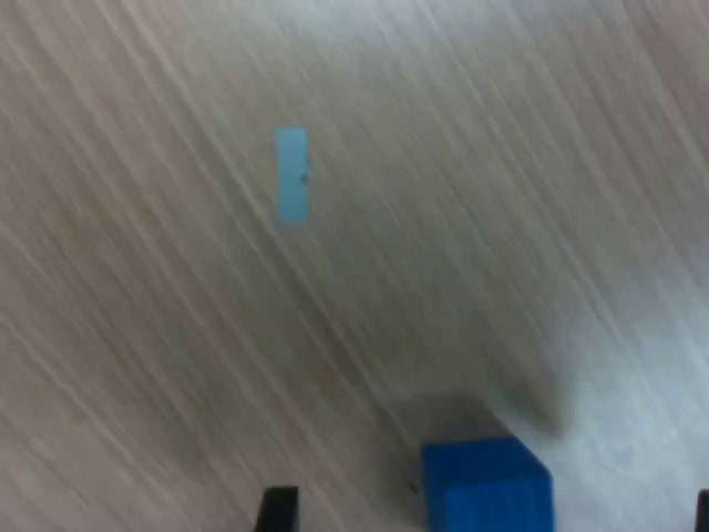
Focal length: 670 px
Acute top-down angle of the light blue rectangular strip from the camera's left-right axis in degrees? 89 deg
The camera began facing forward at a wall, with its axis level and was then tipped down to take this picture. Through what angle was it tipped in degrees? 82 deg
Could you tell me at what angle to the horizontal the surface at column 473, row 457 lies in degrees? 89 deg
